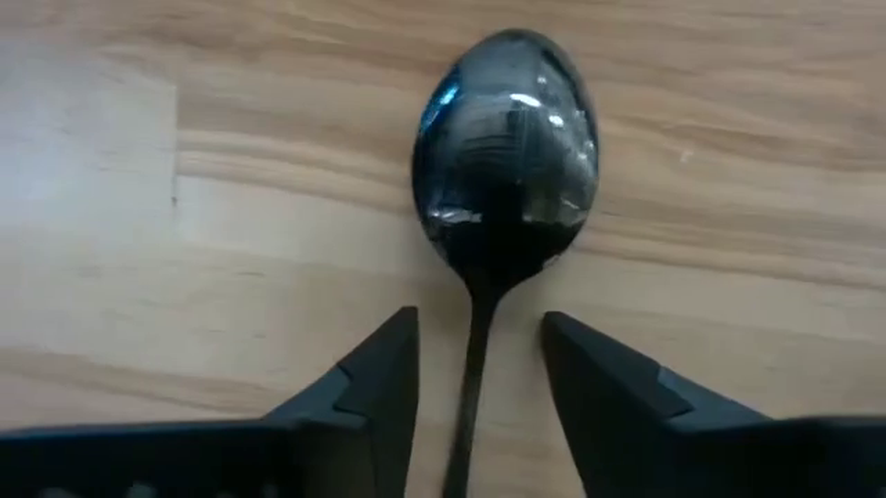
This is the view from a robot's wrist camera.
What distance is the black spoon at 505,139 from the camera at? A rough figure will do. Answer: 8 centimeters.
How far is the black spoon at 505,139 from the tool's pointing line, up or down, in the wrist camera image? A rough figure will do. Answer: Nudge it 5 centimeters up.
